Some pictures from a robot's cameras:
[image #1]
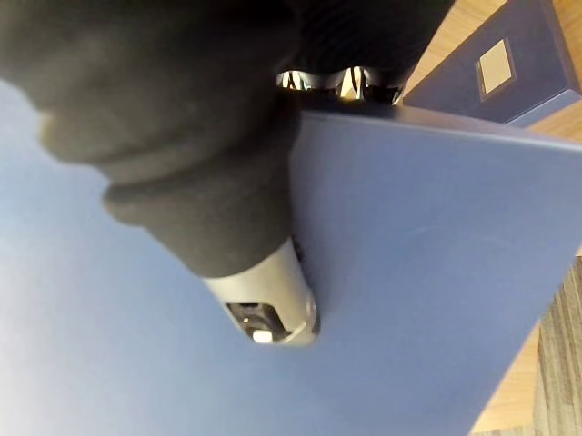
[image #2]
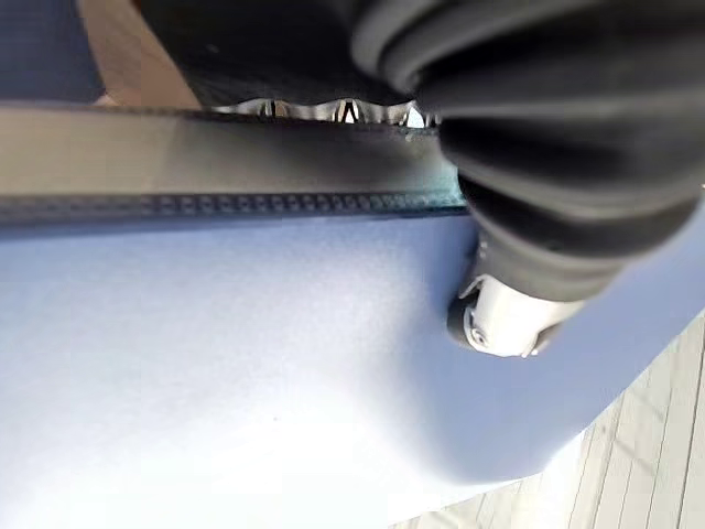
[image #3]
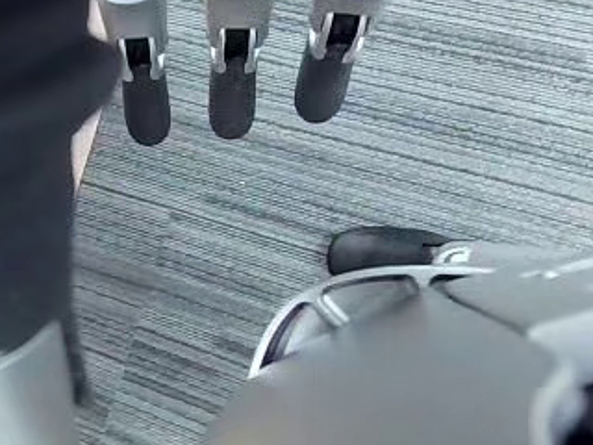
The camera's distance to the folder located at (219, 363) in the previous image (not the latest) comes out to 8.4cm.
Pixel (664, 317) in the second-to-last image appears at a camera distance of 15.4cm.
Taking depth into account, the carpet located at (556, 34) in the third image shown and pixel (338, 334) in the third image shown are 54.5cm apart.
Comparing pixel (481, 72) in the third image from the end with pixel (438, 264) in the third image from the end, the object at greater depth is pixel (481, 72) in the third image from the end.
